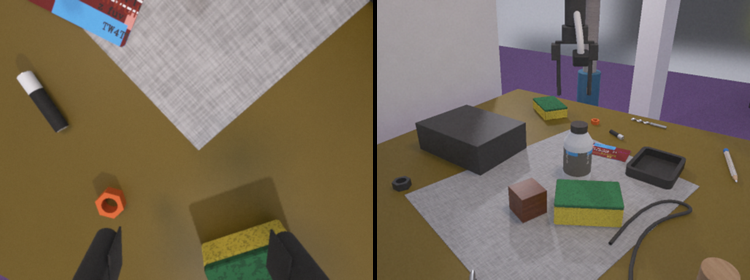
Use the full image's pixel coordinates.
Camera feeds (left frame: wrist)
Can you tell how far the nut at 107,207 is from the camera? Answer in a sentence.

In this image, the depth of the nut at 107,207 is roughly 18.7 centimetres.

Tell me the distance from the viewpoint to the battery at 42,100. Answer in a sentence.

The estimated depth of the battery at 42,100 from the camera is 16.0 centimetres.

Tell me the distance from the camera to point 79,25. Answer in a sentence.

In this image, the depth of point 79,25 is roughly 15.7 centimetres.

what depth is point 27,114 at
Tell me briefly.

The scene depth at point 27,114 is 17.2 centimetres.

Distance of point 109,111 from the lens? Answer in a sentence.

The estimated depth of point 109,111 from the camera is 17.3 centimetres.

